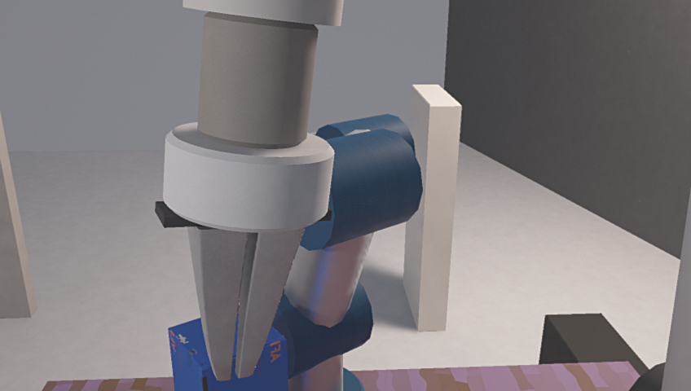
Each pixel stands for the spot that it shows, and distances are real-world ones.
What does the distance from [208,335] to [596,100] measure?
3.688 metres

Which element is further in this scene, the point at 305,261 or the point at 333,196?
the point at 305,261

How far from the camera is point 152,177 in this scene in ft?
14.163

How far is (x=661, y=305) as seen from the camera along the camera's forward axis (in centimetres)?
273.6

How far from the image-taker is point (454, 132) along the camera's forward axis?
223.8 cm

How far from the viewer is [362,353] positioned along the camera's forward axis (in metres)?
2.385

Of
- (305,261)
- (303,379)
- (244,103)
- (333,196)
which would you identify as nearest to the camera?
(244,103)

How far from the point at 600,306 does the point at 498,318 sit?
1.585 ft

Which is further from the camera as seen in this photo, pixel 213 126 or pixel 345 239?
pixel 345 239

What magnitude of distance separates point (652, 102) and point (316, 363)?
308.9cm

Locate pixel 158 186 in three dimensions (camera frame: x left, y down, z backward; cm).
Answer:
(124.7, -6.2, -416.0)

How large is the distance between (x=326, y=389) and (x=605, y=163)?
3.296 meters

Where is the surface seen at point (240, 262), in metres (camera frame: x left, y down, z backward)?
(0.052, 0.033, -0.311)

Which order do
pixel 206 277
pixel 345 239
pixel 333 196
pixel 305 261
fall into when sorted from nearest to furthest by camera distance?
pixel 206 277, pixel 333 196, pixel 345 239, pixel 305 261

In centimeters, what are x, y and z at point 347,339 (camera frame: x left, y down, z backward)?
(-0.2, 15.8, -68.4)

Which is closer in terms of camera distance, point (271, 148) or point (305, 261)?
point (271, 148)

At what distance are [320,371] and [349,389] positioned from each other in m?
0.071

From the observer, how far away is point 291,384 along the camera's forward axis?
70.1 cm

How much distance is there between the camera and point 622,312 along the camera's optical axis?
8.779ft

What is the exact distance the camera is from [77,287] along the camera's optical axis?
285.0cm

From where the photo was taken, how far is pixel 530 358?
2356mm

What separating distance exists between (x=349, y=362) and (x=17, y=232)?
4.650 feet

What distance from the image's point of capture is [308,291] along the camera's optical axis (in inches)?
24.86
